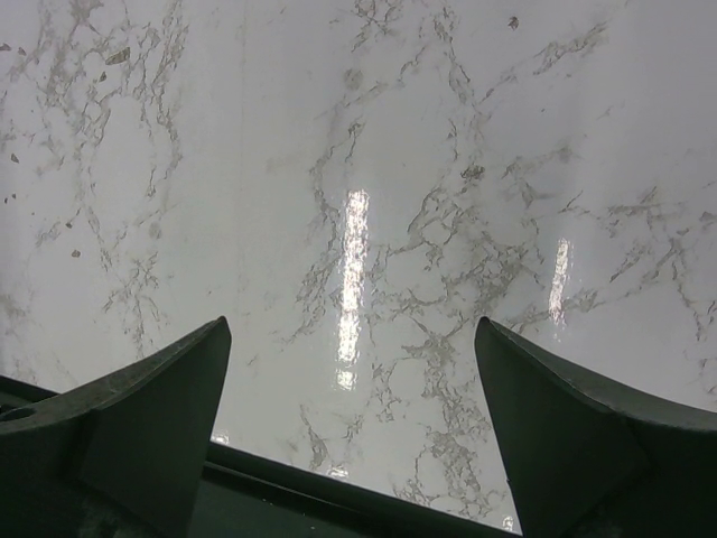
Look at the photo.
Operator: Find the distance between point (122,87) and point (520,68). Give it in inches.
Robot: 11.4 in
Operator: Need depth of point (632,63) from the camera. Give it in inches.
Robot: 8.8 in
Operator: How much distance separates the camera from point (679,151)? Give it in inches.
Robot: 8.8 in
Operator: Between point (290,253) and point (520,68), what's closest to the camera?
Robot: Point (520,68)
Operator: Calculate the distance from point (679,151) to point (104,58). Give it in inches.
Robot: 15.5 in
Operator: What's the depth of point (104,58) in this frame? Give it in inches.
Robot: 13.2 in
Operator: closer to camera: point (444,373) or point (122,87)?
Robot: Point (444,373)
